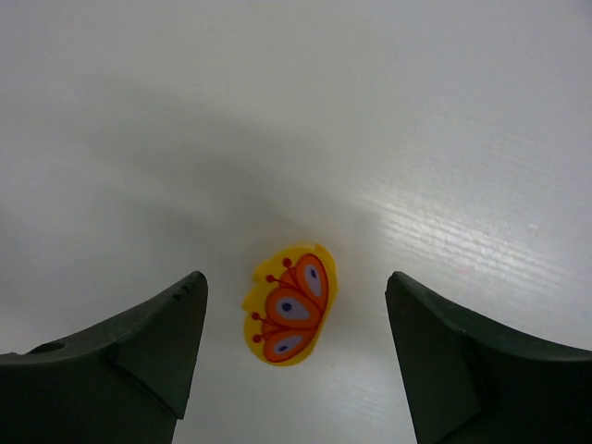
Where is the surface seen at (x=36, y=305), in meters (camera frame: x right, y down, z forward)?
(-0.163, 0.050, 0.222)

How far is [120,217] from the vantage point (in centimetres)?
21.5

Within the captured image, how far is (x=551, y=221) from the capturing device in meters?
0.199

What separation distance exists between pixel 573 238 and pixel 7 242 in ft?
1.087

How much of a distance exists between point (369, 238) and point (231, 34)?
13.9 centimetres

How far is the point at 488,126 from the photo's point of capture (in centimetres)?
19.8

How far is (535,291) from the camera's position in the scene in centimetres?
20.2

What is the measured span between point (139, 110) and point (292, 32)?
3.89 inches

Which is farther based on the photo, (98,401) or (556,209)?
(556,209)

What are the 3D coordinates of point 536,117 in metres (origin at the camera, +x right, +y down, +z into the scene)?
(0.129, -0.059, 0.197)

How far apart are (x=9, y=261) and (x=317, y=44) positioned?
8.90 inches

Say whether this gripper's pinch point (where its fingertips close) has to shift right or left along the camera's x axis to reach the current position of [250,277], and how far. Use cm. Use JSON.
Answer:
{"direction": "left", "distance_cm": 2.7}

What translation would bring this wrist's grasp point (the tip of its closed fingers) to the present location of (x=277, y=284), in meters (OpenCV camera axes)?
(-0.010, 0.006, 0.031)

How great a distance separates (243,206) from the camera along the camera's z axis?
0.210m

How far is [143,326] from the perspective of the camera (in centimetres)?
8.9

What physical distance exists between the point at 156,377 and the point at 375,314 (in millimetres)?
140

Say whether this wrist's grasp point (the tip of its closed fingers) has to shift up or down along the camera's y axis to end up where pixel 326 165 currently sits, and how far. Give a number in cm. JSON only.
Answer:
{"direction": "up", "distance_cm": 5.7}

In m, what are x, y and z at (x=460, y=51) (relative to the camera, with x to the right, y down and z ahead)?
(0.087, -0.095, 0.197)

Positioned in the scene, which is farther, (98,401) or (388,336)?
(388,336)

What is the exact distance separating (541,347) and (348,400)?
0.534 feet

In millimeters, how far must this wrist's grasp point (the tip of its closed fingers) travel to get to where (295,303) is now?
34

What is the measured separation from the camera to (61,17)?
0.687 ft

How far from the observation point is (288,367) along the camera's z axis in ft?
0.703

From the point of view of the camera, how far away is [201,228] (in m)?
0.212
